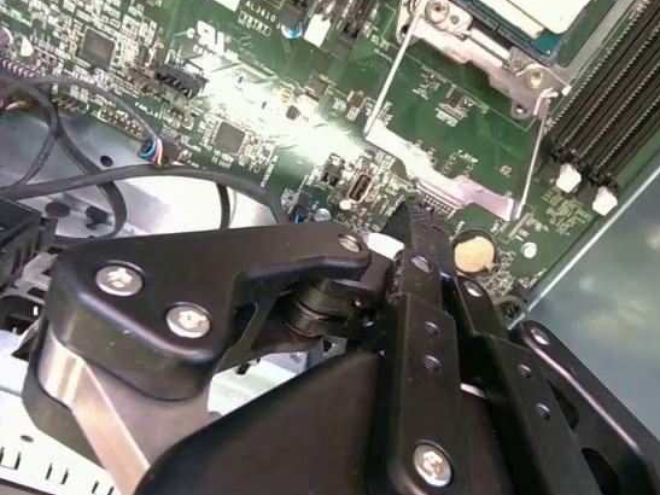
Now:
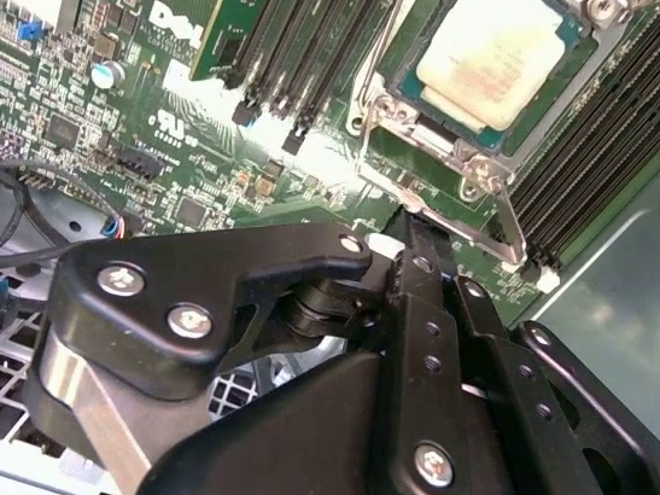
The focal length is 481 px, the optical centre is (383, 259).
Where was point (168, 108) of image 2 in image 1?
[208, 18]
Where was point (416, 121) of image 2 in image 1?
[469, 27]
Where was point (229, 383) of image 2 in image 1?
hidden
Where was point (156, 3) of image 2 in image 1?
out of view
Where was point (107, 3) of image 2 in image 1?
out of view
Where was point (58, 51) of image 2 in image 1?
out of view
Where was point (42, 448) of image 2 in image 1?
hidden
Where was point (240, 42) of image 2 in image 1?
out of view
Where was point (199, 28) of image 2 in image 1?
out of view
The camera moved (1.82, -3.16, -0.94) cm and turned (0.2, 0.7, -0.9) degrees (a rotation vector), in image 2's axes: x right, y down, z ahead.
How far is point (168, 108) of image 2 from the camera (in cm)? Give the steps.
In image 1: (208, 18)
Lens distortion: small
Corrected for the turn = (208, 18) rotated by (-0.2, -0.7, 0.9) degrees = (205, 16)
Shift in y = 16 - 108 = -92 px
Pixels from centre = 16 - 259 = -243 px
Depth = (focal length * move down - pixels from centre * move ahead) / shift = (481 * (-3.16) - (-243) * (-0.94)) / (-92) = (-1519.96 - 228.42) / (-92) = -1748.38 / (-92) = 19.0 cm
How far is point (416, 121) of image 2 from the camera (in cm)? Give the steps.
In image 1: (469, 27)
Lens distortion: small
Corrected for the turn = (469, 27) rotated by (-0.2, -0.7, 0.9) degrees = (466, 31)
Shift in y = 31 - 121 = -90 px
Pixels from centre = 31 - 259 = -228 px
Depth = (focal length * move down - pixels from centre * move ahead) / shift = (481 * (-3.16) - (-228) * (-0.94)) / (-90) = (-1519.96 - 214.32) / (-90) = -1734.28 / (-90) = 19.3 cm
